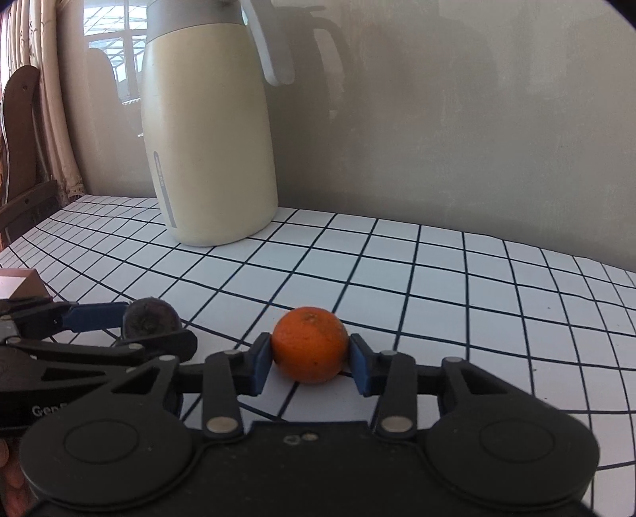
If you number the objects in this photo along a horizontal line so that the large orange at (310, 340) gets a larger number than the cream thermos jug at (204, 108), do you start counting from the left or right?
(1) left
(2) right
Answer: 1
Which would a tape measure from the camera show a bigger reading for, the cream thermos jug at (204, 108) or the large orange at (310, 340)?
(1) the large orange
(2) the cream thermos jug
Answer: 2
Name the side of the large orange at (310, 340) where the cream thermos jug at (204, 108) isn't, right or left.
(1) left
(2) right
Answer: 2
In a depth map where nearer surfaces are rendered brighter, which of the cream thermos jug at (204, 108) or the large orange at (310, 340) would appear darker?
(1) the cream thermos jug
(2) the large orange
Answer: 1
